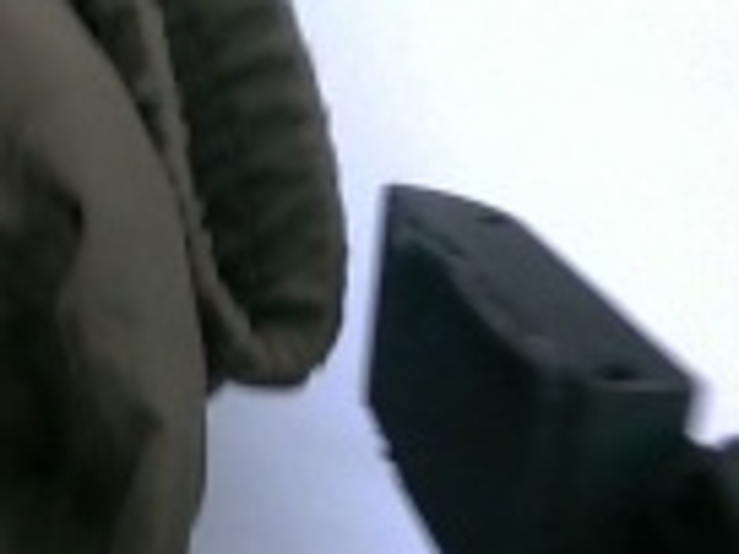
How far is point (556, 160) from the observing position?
21.1 cm

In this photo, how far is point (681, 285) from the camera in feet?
0.693

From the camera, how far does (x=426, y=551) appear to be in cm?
17.4

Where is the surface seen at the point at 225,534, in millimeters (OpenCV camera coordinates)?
(-20, 36, 165)

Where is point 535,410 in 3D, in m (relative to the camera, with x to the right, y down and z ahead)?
(0.010, 0.008, 0.080)

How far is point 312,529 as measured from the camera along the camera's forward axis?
0.557 ft

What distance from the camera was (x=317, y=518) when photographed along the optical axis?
0.171 meters

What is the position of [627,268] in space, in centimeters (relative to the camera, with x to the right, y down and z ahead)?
(4.0, -0.2, 20.8)

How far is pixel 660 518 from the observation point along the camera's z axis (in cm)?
8.1

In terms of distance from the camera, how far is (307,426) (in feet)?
0.577

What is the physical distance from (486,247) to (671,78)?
144mm

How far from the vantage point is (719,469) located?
0.251ft

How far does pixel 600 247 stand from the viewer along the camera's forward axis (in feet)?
0.681
